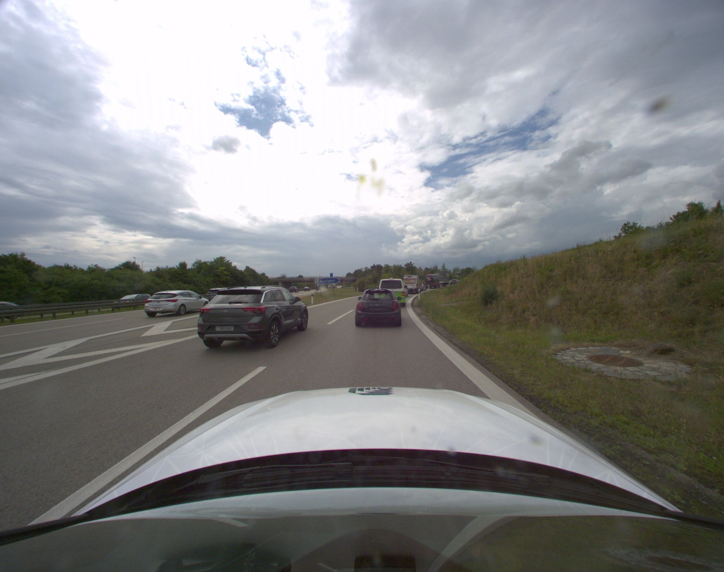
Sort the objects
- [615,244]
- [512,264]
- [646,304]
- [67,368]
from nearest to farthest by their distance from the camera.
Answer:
[67,368] → [646,304] → [615,244] → [512,264]

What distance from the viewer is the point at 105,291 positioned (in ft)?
131

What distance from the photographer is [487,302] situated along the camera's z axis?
15.9 meters

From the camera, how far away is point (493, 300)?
15805 mm

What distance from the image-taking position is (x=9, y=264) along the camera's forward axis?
104 feet

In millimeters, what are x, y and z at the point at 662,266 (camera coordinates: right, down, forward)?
(8881, -529, 8132)

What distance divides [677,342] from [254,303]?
871 cm

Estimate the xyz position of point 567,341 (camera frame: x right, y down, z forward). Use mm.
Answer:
(5068, 1425, 6831)

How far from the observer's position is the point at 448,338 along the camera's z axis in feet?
25.8

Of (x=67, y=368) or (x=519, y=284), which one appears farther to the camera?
(x=519, y=284)

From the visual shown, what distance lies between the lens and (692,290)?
656 cm

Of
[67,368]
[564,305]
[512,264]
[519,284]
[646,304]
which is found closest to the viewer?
[67,368]

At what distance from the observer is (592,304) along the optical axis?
345 inches

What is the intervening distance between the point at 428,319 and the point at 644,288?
710cm

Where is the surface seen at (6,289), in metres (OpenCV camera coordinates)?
(-39.12, 0.55, 29.42)

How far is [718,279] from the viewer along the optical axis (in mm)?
6297

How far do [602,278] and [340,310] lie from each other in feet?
40.0

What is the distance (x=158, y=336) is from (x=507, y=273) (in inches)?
771

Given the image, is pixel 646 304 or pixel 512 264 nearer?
pixel 646 304

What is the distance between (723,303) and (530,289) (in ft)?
26.2

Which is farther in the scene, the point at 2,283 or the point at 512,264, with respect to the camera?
the point at 2,283

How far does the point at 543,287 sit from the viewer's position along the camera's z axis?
12.6 meters

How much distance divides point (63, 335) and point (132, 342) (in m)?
3.90
